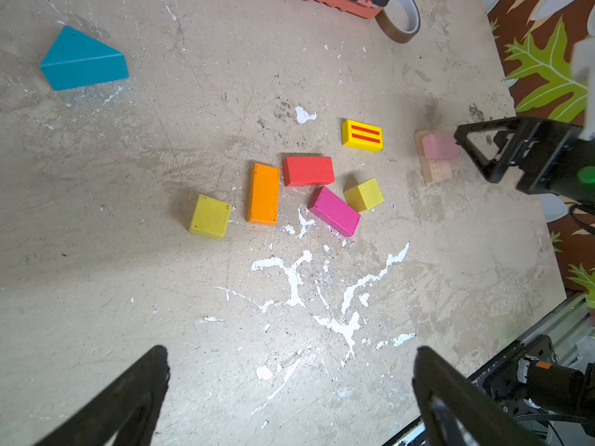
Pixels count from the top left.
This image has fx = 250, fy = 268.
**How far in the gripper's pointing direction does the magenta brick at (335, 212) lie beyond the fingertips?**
Something like 0.203 m.

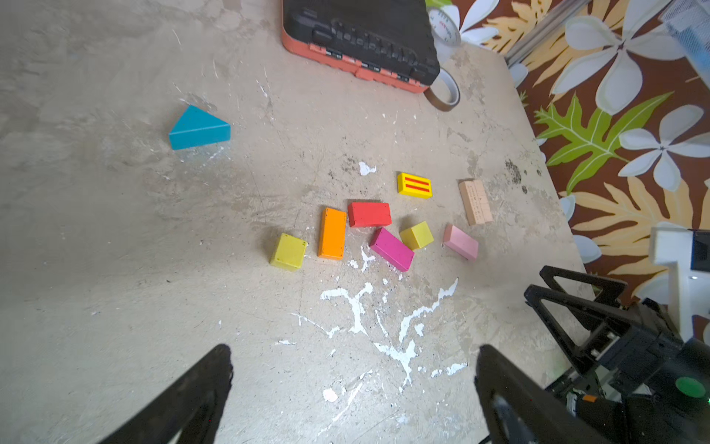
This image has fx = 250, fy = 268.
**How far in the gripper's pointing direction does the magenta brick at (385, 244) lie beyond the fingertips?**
Something like 0.226 m.

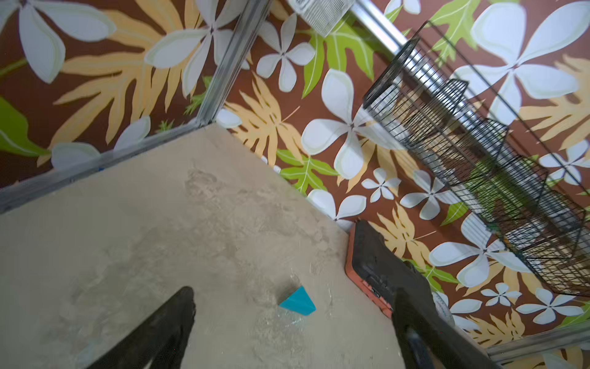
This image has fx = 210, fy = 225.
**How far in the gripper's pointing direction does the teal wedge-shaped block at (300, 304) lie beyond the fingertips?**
Something like 0.152 m.

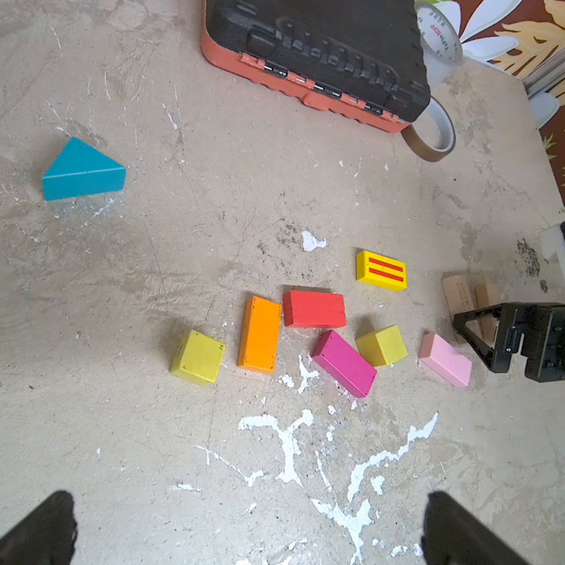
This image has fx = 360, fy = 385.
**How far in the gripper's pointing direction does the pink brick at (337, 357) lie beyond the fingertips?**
Something like 0.213 m.

